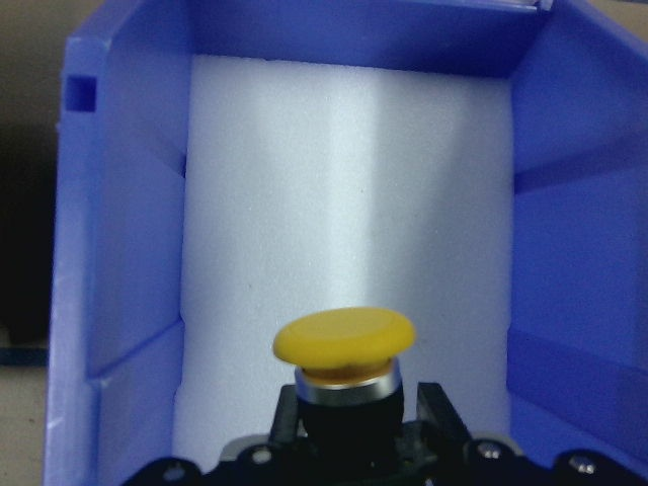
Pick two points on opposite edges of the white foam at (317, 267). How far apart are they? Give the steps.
True size ≈ 17.2 cm
Edges: (183, 261), (508, 276)
Size in pixels = √((508 - 183)² + (276 - 261)²) = 325 px
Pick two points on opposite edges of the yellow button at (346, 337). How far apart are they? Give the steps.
True size ≈ 4.5 cm
Edges: (274, 345), (414, 331)
Size in pixels = √((414 - 274)² + (345 - 331)²) = 141 px
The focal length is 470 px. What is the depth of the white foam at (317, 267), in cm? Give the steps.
Depth = focal length · true size / size in pixels = 470 · 17.2 / 325 = 24.9 cm
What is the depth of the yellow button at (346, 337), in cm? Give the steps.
Depth = focal length · true size / size in pixels = 470 · 4.5 / 141 = 15.0 cm
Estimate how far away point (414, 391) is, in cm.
25.0
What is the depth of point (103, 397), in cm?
13.5
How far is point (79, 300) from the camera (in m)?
0.13
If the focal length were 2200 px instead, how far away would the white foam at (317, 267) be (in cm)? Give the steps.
Depth = focal length · true size / size in pixels = 2200 · 17.2 / 325 = 116.4 cm
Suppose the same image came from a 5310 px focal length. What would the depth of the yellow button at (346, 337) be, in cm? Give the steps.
Depth = focal length · true size / size in pixels = 5310 · 4.5 / 141 = 169.5 cm
